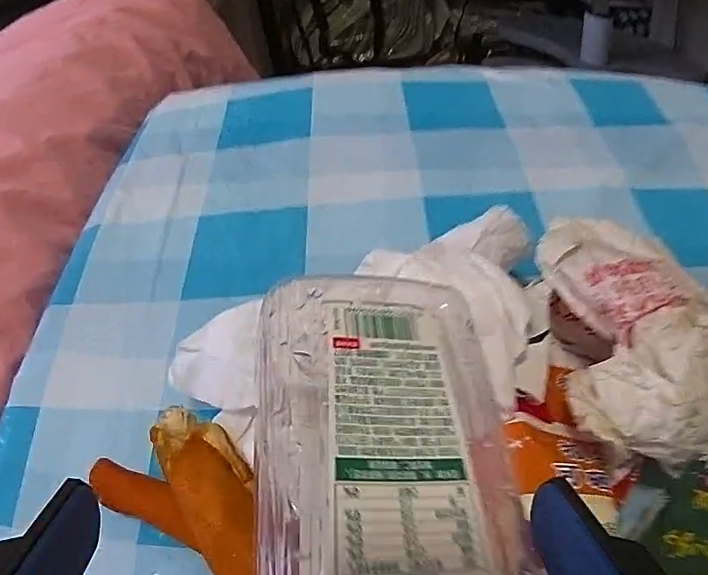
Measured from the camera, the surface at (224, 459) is 16.0 centimetres away.
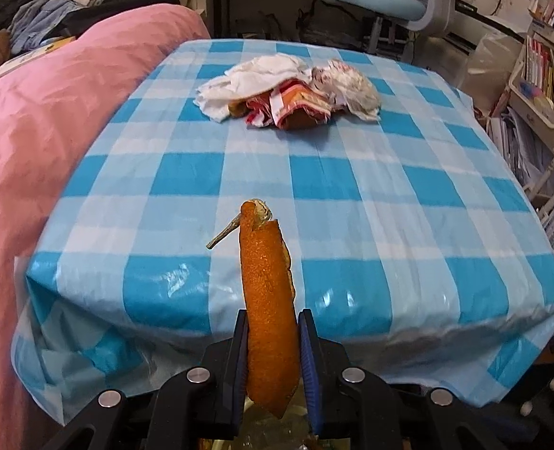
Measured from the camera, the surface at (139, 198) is 21.2 centimetres away.
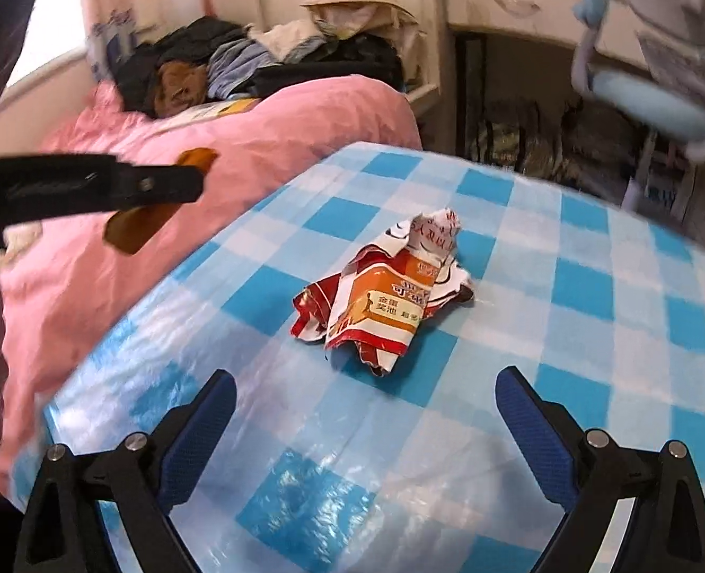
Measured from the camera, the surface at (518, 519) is 11.9 centimetres away.
